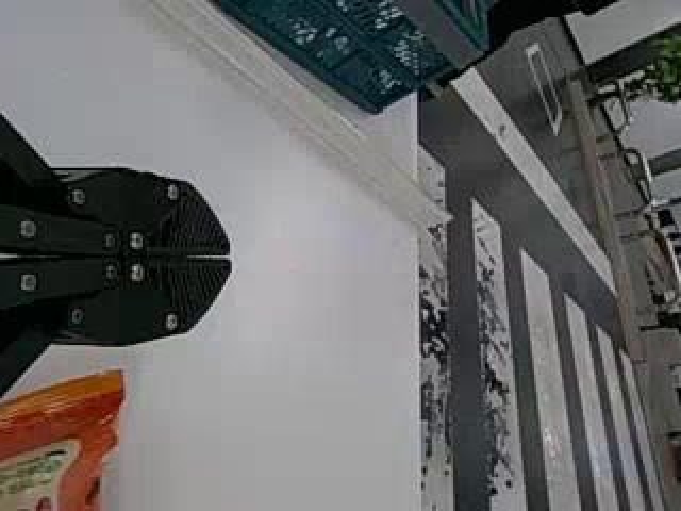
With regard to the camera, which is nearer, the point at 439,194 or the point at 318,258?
the point at 318,258

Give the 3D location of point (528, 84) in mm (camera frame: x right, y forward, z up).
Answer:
(2076, 4930, 1890)

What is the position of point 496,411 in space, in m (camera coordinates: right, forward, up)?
(0.794, 2.288, -0.794)

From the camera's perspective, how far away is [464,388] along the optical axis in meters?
2.10

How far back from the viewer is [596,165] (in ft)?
21.10

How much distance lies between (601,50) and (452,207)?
7.94m

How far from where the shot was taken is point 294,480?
35.4 cm

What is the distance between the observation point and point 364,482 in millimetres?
408

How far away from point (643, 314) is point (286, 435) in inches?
264.32

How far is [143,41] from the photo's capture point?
0.36 metres

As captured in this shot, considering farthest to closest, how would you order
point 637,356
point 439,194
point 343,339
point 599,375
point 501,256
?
point 637,356, point 599,375, point 501,256, point 439,194, point 343,339

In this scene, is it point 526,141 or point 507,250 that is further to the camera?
point 526,141

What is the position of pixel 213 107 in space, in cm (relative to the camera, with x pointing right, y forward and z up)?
(-10.6, 39.6, 12.5)

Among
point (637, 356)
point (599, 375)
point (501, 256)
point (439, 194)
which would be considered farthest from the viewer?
point (637, 356)

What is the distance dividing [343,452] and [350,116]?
366mm

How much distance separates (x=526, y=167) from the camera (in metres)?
3.97

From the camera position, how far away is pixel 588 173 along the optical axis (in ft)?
20.97

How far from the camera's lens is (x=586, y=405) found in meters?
3.45

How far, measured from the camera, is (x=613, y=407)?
407.9 cm

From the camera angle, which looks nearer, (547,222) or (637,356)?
(547,222)

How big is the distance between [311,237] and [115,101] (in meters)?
0.19

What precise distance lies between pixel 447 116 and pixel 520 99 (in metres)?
2.06

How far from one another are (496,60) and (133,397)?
458.7 cm
